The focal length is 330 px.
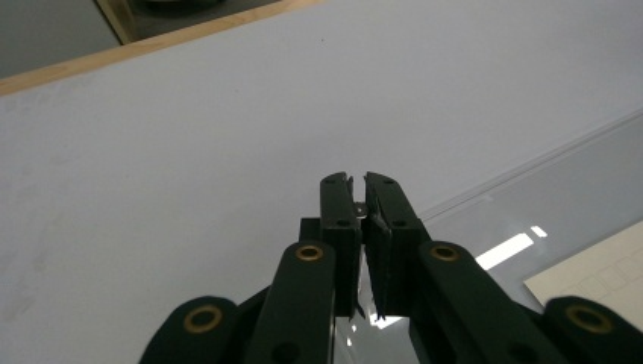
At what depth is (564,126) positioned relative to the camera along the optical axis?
0.645 ft

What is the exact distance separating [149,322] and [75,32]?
1245 millimetres

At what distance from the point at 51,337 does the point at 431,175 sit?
196 mm

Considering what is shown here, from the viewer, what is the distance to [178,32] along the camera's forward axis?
300 mm

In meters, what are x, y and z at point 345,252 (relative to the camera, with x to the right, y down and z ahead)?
(0.006, 0.017, 0.080)

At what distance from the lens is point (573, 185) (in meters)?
0.172

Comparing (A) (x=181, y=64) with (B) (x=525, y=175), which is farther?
(A) (x=181, y=64)

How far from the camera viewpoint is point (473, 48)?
9.73 inches

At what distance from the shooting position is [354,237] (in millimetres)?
80

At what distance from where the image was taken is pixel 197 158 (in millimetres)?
198

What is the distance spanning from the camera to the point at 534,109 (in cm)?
20.6

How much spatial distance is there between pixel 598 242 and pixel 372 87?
0.500 feet

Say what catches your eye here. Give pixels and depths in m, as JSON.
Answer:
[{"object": "sheet", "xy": [600, 276], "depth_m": 0.145}]

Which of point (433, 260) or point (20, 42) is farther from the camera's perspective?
point (20, 42)

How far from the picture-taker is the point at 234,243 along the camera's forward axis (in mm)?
164

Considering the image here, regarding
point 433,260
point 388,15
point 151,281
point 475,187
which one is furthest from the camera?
point 388,15

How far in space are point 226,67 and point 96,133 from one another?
10.0 cm

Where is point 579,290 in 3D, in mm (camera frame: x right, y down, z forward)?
(112, 47, 142)
